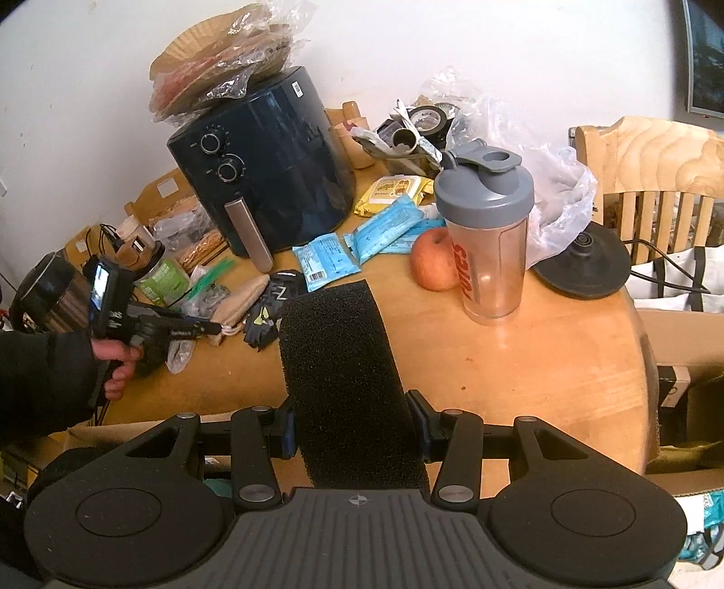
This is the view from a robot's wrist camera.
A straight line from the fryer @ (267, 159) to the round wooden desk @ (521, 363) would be 0.441 meters long.
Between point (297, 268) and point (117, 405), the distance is 0.432 meters.
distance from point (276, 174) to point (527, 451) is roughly 0.508 meters
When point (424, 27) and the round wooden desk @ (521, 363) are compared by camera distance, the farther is point (424, 27).
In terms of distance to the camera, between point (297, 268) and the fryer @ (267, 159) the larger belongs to point (297, 268).
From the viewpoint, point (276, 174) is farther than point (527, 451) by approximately 0.411 meters.
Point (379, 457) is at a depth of 0.105 meters.
